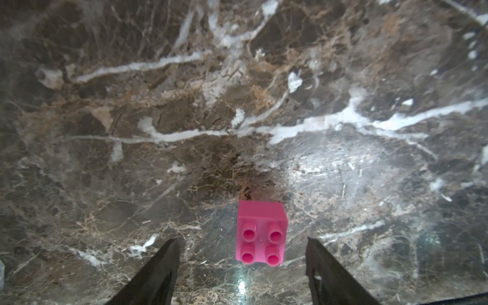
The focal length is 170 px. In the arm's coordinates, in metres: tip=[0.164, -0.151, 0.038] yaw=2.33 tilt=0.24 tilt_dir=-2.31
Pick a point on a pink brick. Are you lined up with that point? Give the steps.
Pink brick: pixel (261, 216)
Where the gripper would land: (242, 240)
Gap right in the image ~ 0.012 m
Gap up in the image ~ 0.013 m
Image right, in the arm's axes = (cos(yaw), sin(yaw)) = (cos(2.33), sin(2.33)) = (-0.688, 0.725)
Image up, in the arm's axes = (-sin(yaw), cos(yaw)) = (-0.725, -0.688)
Move = gap right * image right + gap up * image up = 0.012 * (-0.688, 0.725) + 0.013 * (-0.725, -0.688) = (-0.018, 0.000) m
Target = tip + move = (0.164, -0.151) + (-0.018, 0.000) = (0.146, -0.151) m
Distance to move = sqrt((-0.018)**2 + 0.000**2) = 0.018 m
Lined up (within 0.02 m)? 0.018 < 0.02, so yes
